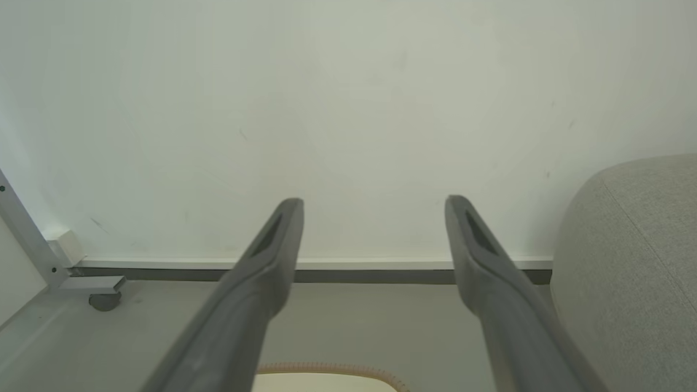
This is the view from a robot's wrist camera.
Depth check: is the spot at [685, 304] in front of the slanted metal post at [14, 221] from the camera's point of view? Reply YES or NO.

YES

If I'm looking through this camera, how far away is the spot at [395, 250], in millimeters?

about 729 millimeters

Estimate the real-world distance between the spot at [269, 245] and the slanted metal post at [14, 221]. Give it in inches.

about 37.4 inches

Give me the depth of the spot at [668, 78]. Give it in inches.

about 18.2 inches

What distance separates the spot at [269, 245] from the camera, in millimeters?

about 95 millimeters

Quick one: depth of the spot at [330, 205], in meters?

about 0.714 meters

